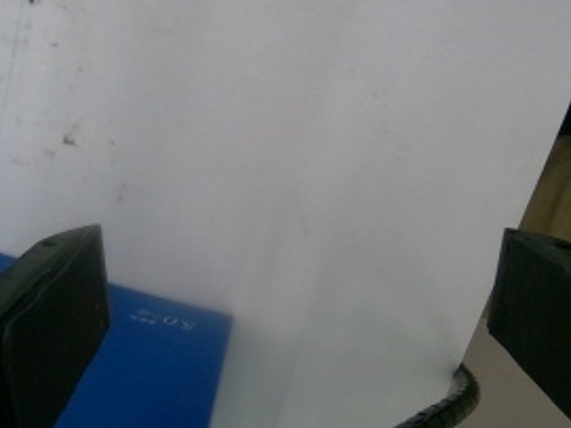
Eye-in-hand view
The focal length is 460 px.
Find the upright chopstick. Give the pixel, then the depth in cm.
Upright chopstick not found
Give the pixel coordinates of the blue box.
column 144, row 376
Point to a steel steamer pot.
Steel steamer pot not visible
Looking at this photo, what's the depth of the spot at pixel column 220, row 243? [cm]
Around 26.3 cm
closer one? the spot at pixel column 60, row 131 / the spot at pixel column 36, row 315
The spot at pixel column 36, row 315
